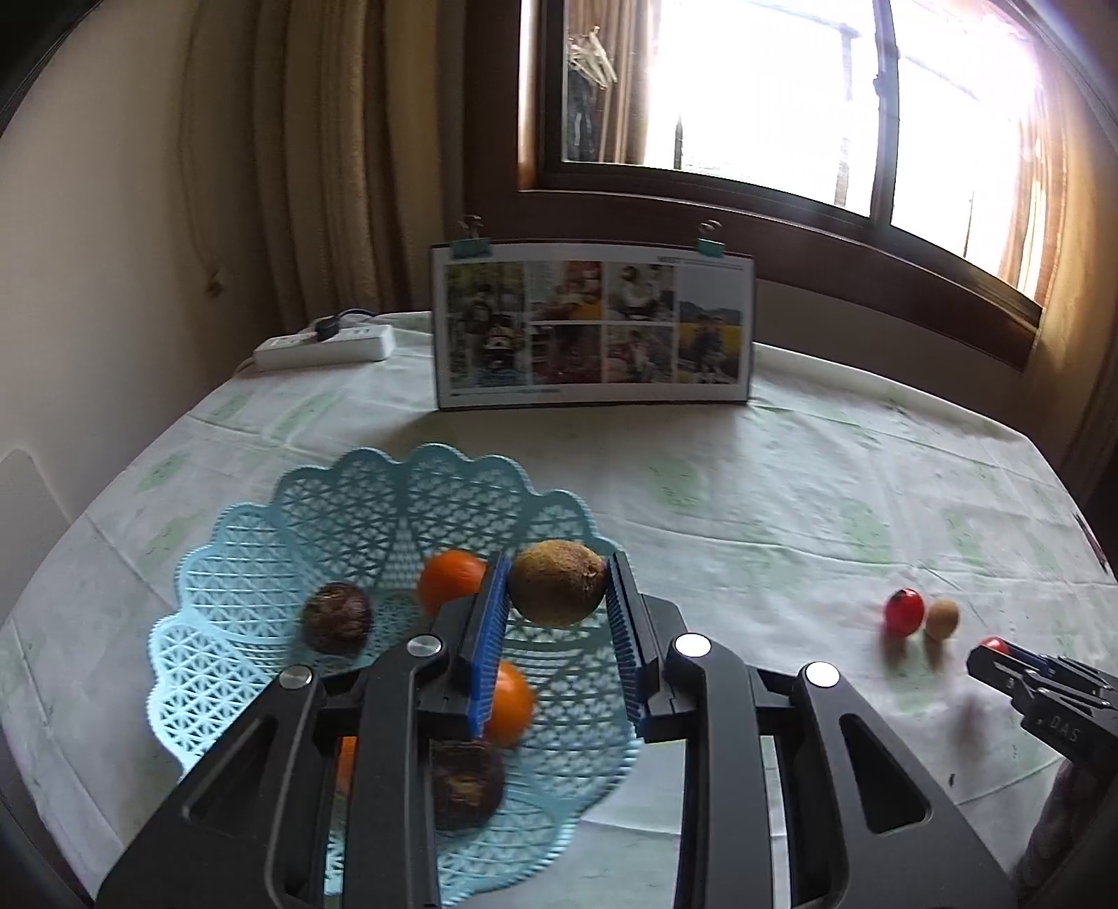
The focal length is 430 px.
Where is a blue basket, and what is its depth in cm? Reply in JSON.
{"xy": [367, 519], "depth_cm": 22.1}
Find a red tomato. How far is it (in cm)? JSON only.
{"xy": [906, 604], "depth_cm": 17.4}
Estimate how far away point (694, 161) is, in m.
0.712
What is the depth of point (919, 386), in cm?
62.0
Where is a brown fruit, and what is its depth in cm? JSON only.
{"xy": [557, 582], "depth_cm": 10.8}
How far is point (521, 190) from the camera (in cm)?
67.4
